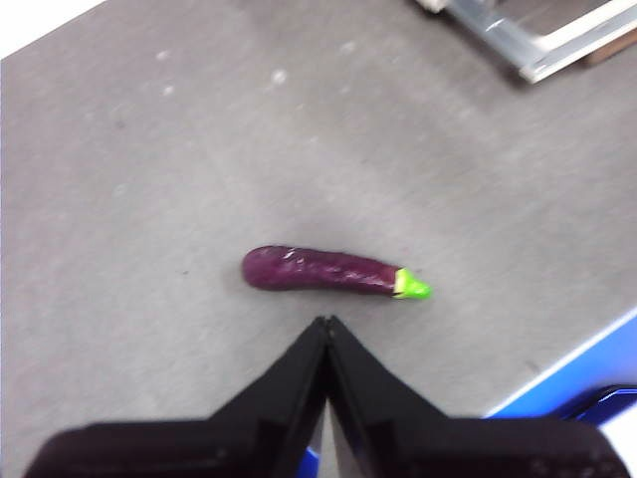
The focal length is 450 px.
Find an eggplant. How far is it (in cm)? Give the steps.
Location: (273, 268)
Edges: (242, 265), (415, 276)
Apparent size = √((415 - 242)² + (276 - 265)²) = 173 px
Real size ≈ 15.3 cm
Distance = focal length · real size / apparent size = 450 · 15.3 / 173 = 39.8 cm
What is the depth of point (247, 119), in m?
0.532
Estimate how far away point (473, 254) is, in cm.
40.0
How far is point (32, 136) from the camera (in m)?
0.607
